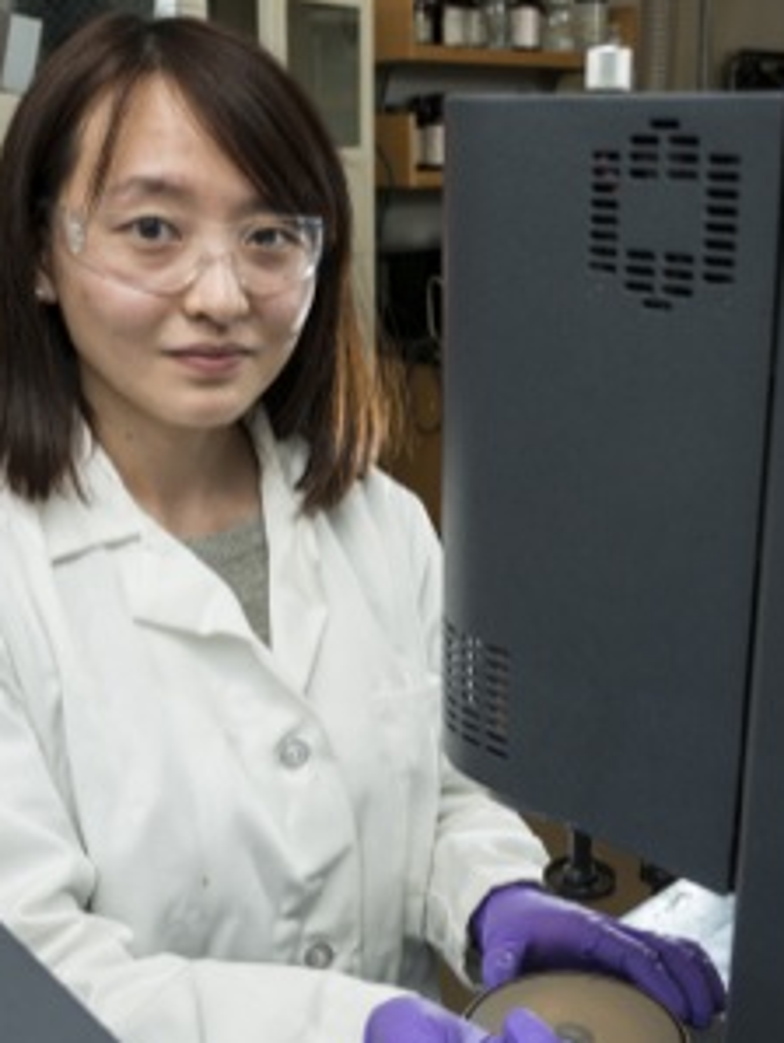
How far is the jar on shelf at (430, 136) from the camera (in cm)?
370.9
